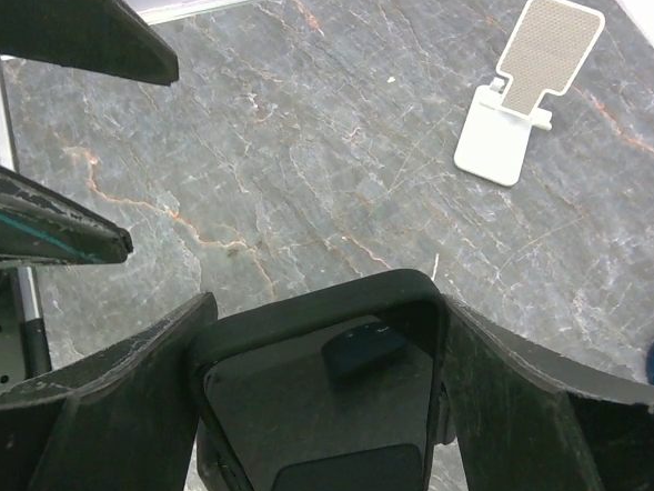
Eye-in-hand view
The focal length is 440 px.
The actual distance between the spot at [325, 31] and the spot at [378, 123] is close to 13 centimeters.
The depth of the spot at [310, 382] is 12 centimeters.
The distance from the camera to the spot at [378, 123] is 44 centimeters.
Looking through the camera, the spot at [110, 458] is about 8 centimeters away.
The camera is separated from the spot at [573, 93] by 48 centimeters.
